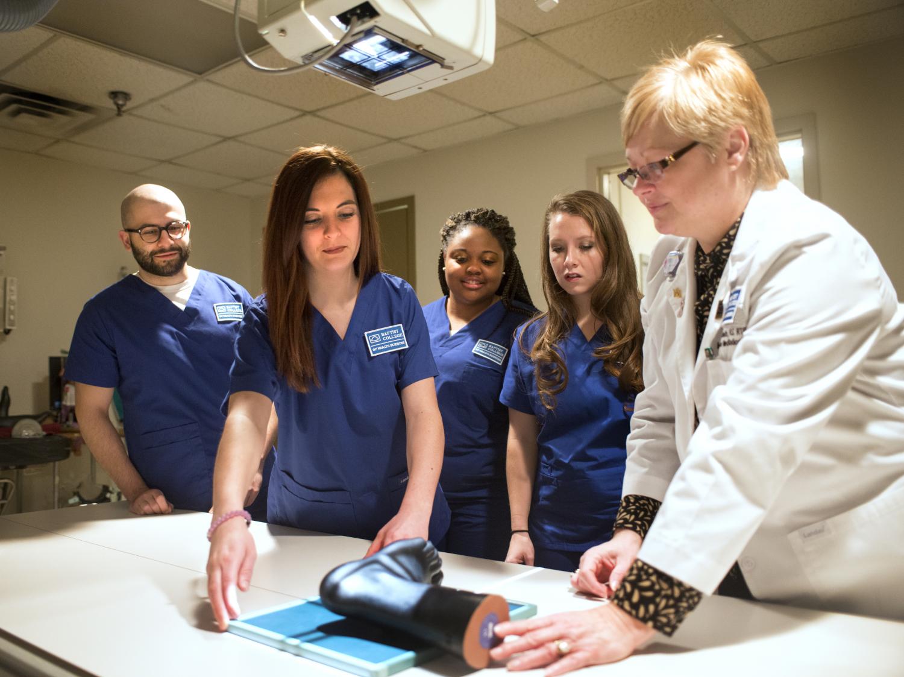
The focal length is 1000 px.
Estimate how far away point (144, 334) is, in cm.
230.4
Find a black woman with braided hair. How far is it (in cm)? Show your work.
Position in the image: (475, 371)
Opposite edges: (475, 556), (478, 209)
Size in pixels = sqrt((478 - 475)**2 + (556 - 209)**2) = 347 px
Physical size ~ 82.0 cm
Depth = focal length * physical size / size in pixels = 1000 * 82.0 / 347 = 236.3 cm
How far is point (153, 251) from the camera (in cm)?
241.7
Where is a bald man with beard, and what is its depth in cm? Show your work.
Position in the image: (161, 365)
Opposite edges: (147, 184), (166, 512)
Size in pixels = sqrt((166 - 147)**2 + (512 - 184)**2) = 329 px
Physical size ~ 76.1 cm
Depth = focal length * physical size / size in pixels = 1000 * 76.1 / 329 = 231.3 cm
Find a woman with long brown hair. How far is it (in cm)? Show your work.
Position in the image: (326, 380)
Opposite edges: (225, 626), (337, 149)
Size in pixels = sqrt((337 - 225)**2 + (626 - 149)**2) = 490 px
Physical size ~ 92.1 cm
Depth = focal length * physical size / size in pixels = 1000 * 92.1 / 490 = 188.0 cm
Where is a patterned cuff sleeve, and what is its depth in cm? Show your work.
Position in the image: (656, 597)
Opposite edges: (621, 583), (690, 612)
Size in pixels = sqrt((690 - 621)**2 + (612 - 583)**2) = 75 px
Physical size ~ 9.8 cm
Depth = focal length * physical size / size in pixels = 1000 * 9.8 / 75 = 130.7 cm
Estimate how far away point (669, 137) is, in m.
1.467
